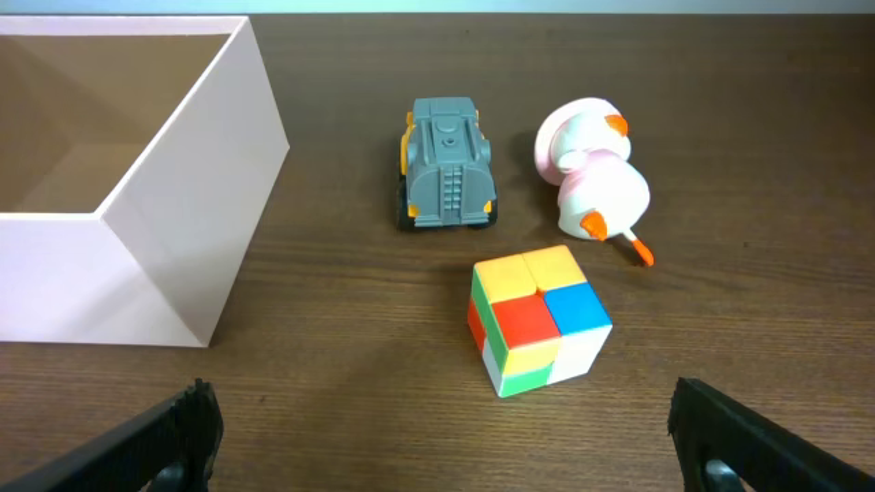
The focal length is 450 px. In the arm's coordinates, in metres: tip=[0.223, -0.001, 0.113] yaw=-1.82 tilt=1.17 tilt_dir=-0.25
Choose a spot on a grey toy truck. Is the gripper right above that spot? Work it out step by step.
Grey toy truck: pixel (447, 197)
Going straight down, the gripper lands: below the picture
Gap right in the picture ≈ 0.006 m
Gap up in the picture ≈ 0.153 m
Picture right, in the arm's axes = (cos(yaw), sin(yaw)) = (cos(-1.82), sin(-1.82)) = (-0.247, -0.969)
Picture up, in the arm's axes = (-sin(yaw), cos(yaw)) = (0.969, -0.247)
Move = gap right × picture right + gap up × picture up = 0.006 × (-0.247, -0.969) + 0.153 × (0.969, -0.247) = (0.147, -0.044) m
New position = tip + move = (0.223, -0.001) + (0.147, -0.044) = (0.370, -0.045) m
Length of the move = √(0.147² + (-0.044)²) = 0.153 m
Lined up (within 0.02 m)? 0.153 ≥ 0.02, so no
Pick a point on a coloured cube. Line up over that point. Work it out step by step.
Coloured cube: pixel (539, 320)
Going straight down, the gripper lands: below the picture
Gap right in the picture ≈ 0.046 m
Gap up in the picture ≈ 0.070 m
Picture right, in the arm's axes = (cos(yaw), sin(yaw)) = (cos(-1.82), sin(-1.82)) = (-0.247, -0.969)
Picture up, in the arm's axes = (-sin(yaw), cos(yaw)) = (0.969, -0.247)
Move = gap right × picture right + gap up × picture up = 0.046 × (-0.247, -0.969) + 0.070 × (0.969, -0.247) = (0.056, -0.062) m
New position = tip + move = (0.223, -0.001) + (0.056, -0.062) = (0.279, -0.063) m
Length of the move = √(0.056² + (-0.062)²) = 0.084 m
Lined up already (within 0.02 m)? 0.084 ≥ 0.02, so no
